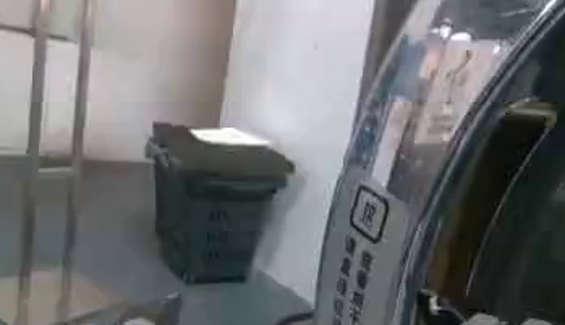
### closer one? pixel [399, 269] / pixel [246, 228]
Pixel [399, 269].

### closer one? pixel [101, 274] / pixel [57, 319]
Pixel [57, 319].

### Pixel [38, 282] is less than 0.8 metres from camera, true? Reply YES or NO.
NO

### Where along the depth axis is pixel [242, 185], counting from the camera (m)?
It's roughly 1.62 metres from the lens.

